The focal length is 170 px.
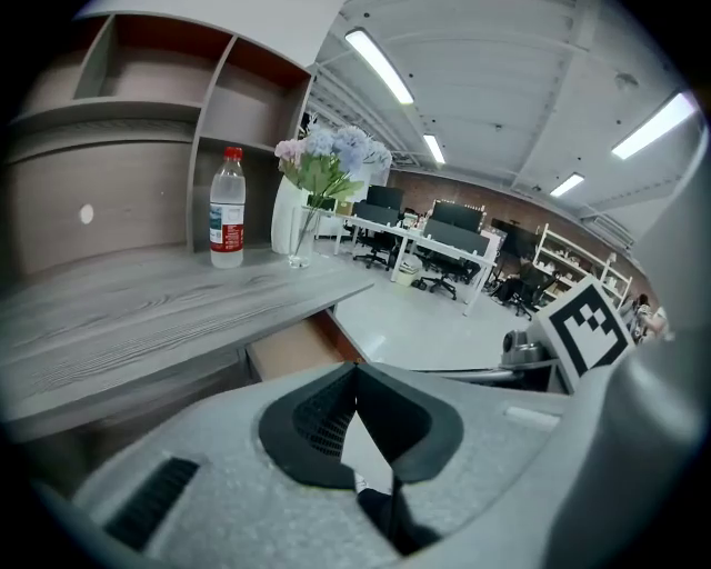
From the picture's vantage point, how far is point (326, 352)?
354 millimetres

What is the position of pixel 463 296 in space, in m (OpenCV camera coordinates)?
(2.022, 0.266, 2.835)

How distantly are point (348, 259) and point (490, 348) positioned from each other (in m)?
2.643

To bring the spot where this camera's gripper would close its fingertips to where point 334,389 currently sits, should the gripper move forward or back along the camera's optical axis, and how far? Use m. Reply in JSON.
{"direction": "back", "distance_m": 0.028}

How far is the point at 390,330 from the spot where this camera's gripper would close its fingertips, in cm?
149.8

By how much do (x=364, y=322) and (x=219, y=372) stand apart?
4.635 feet

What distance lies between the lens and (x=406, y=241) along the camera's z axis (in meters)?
2.399

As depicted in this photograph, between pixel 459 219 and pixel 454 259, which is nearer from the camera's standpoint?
pixel 459 219

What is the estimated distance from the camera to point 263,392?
6.6 cm

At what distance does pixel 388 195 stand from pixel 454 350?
2.393 metres

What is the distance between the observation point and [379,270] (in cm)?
306.1

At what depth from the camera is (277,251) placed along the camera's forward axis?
429 mm

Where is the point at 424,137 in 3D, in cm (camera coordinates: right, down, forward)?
(138.9, -293.1, 262.4)

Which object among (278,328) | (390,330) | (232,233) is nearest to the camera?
(278,328)

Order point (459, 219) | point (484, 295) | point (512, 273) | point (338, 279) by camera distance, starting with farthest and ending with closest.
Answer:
point (512, 273)
point (484, 295)
point (459, 219)
point (338, 279)

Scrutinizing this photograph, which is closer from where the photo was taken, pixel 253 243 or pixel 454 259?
pixel 253 243

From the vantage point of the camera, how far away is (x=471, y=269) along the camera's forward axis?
8.559 feet

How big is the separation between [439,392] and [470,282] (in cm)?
463.5

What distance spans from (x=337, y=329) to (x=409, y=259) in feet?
8.258

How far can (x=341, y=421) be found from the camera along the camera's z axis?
8.8 centimetres

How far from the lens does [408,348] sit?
1337 millimetres

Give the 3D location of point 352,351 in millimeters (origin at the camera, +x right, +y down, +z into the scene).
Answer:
(-7, 149, 344)

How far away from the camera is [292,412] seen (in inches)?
2.13

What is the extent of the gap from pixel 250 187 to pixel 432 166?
243.53 inches

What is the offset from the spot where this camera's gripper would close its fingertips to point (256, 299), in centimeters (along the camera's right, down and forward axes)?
(-15.8, -2.7, 11.9)

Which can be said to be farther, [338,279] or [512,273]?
[512,273]

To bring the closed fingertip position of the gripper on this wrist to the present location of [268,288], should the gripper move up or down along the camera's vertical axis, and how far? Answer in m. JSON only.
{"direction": "up", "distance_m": 0.043}
